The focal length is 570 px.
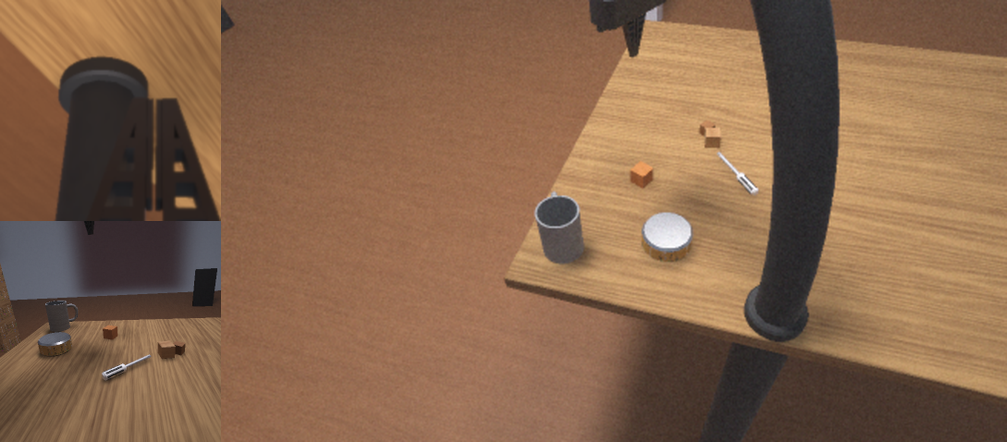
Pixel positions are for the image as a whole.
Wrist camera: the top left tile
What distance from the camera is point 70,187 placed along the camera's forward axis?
18.64 inches

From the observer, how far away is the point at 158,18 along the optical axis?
0.502m

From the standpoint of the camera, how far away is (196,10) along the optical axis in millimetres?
492

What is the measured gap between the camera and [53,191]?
7.281 ft
